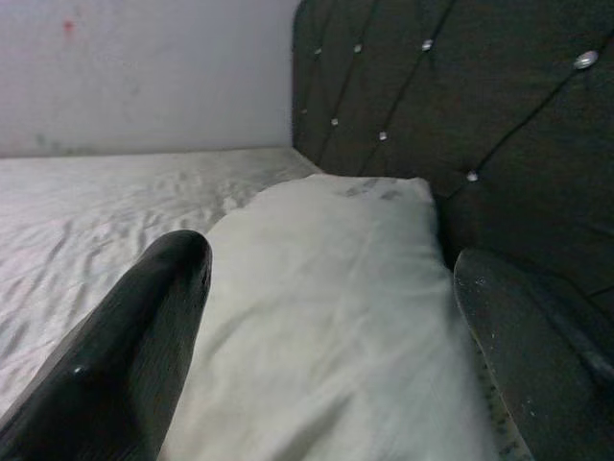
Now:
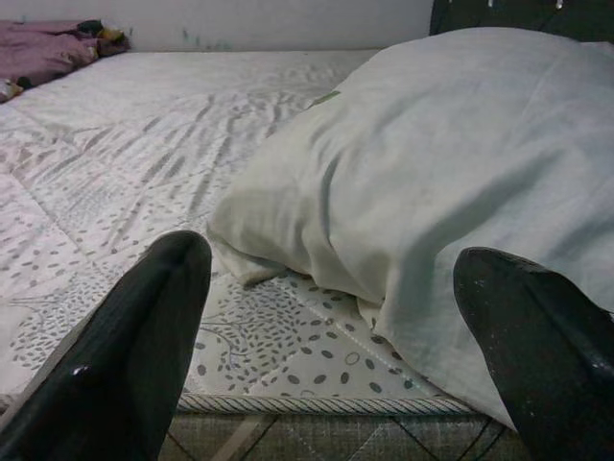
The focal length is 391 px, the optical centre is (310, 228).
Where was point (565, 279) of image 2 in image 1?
on the gripper
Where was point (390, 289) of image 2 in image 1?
out of view
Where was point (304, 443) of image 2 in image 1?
out of view
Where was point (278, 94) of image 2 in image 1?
[144, 214]
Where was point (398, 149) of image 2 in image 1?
[222, 383]
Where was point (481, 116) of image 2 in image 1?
[292, 343]
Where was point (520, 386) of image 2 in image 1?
on the gripper
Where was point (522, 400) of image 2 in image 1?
on the gripper
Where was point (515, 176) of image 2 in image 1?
[315, 419]
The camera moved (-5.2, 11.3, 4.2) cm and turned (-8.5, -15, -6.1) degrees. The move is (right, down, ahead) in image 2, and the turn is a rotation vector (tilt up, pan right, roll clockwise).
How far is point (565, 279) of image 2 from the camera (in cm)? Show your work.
In image 1: it moves with the camera, so can't triangulate
Depth ≈ 7.6 cm
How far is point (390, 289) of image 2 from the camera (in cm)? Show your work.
In image 1: out of view, so can't triangulate
Depth ≈ 23.2 cm
